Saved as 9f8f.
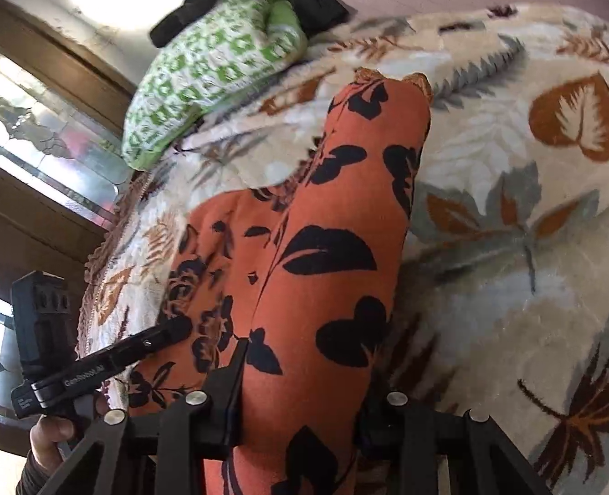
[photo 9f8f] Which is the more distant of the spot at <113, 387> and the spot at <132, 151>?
The spot at <132, 151> is further.
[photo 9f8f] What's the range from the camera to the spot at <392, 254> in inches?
About 3.8 inches.
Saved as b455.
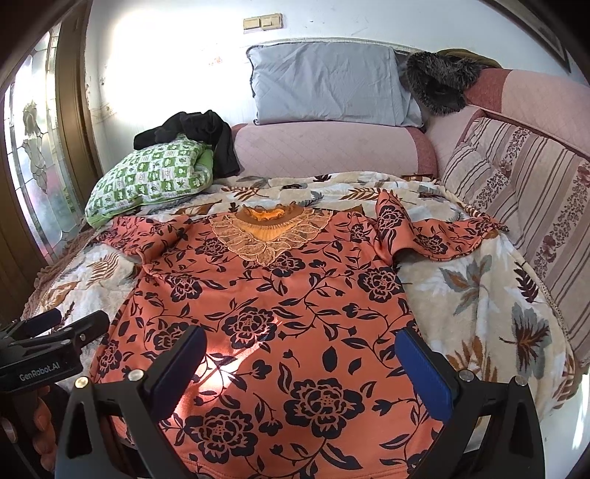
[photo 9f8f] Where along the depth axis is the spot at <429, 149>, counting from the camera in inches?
8.9 inches.
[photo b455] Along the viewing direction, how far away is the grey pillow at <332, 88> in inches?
I'd say 25.2 inches.
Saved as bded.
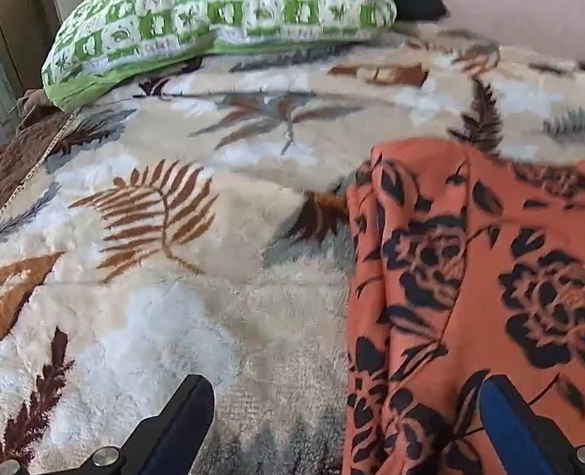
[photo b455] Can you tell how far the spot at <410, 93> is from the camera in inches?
About 25.6 inches.
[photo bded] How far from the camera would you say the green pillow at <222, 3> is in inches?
Depth: 15.9 inches.
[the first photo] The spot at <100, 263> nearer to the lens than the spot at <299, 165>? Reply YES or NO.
NO
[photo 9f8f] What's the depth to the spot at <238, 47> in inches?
Somewhere near 14.8 inches.
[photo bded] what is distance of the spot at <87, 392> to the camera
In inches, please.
Roughly 7.3 inches from the viewpoint.
